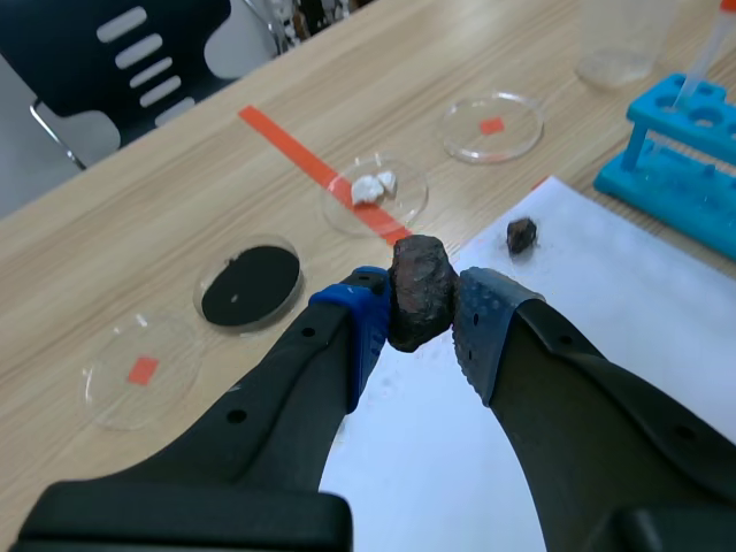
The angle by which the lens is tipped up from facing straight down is 37°.
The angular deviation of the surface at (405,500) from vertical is 90°.
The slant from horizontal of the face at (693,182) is 1°.
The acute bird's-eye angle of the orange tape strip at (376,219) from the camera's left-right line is 53°.
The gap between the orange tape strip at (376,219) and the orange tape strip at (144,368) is 18.9 cm.
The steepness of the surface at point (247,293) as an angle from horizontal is 3°.
